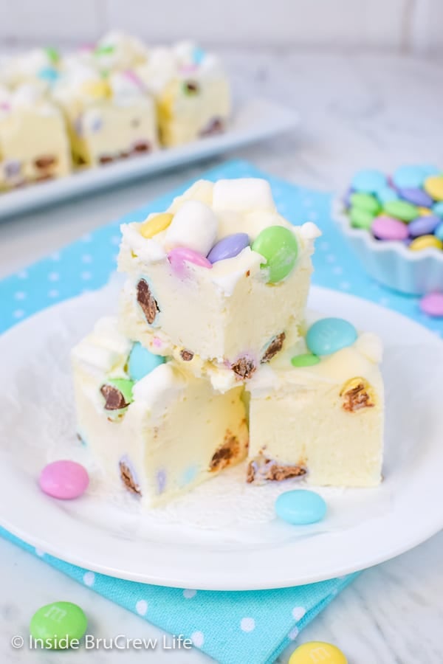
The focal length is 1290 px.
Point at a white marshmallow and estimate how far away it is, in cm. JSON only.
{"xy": [243, 195], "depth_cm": 31.4}
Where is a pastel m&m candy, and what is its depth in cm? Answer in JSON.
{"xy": [277, 251], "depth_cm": 30.0}
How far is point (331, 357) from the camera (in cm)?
32.1
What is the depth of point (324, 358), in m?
0.321
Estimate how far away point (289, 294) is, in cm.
31.5
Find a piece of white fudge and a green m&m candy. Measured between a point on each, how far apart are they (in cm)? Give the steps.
Piece of white fudge: pixel (216, 277), depth ≈ 29.2 cm
Green m&m candy: pixel (58, 625), depth ≈ 27.9 cm
Gap across the image ≈ 8.3 cm
Depth gap = 29.2 - 27.9 = 1.3 cm
Straight-line distance = √(gap across the image² + depth gap²) = √(8.3² + 1.3²) = 8.4 cm
